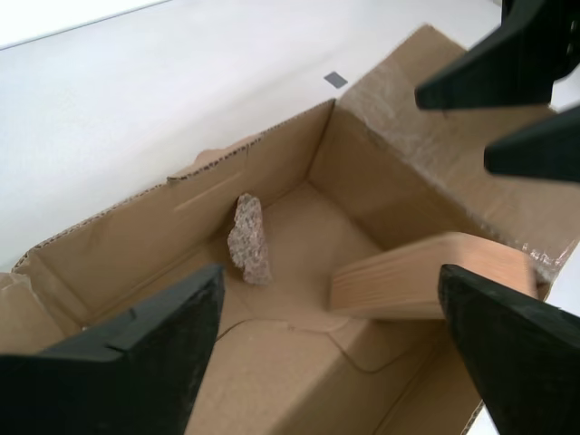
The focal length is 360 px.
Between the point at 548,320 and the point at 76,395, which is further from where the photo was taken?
the point at 548,320

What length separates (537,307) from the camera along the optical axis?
0.07 metres

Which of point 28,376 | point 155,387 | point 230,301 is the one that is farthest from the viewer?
point 230,301

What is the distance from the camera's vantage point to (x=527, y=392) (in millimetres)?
70

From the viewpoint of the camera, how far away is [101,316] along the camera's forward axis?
0.25m

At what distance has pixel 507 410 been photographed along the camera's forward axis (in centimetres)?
7.6

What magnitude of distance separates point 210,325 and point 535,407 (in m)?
0.07

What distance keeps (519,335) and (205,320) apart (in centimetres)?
7.0

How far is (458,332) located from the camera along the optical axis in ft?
0.31

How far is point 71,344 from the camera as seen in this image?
60 millimetres

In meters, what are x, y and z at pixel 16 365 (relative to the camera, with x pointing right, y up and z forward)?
(-0.030, -0.016, 0.038)

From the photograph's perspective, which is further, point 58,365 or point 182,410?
point 182,410

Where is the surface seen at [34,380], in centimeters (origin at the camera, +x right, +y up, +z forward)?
(-2.9, -1.8, 4.0)

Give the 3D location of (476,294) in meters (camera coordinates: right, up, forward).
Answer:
(0.043, -0.018, 0.085)

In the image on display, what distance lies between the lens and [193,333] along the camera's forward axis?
0.268 feet

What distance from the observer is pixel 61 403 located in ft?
0.14

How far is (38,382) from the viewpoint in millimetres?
40

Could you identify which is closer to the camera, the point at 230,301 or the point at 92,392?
the point at 92,392

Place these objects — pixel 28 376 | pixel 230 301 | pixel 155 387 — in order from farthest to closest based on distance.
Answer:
pixel 230 301 → pixel 155 387 → pixel 28 376

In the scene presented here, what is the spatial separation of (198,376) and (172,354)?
17 mm

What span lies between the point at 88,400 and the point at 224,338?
230 millimetres

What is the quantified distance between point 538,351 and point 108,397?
0.246ft

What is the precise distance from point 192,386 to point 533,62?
196mm
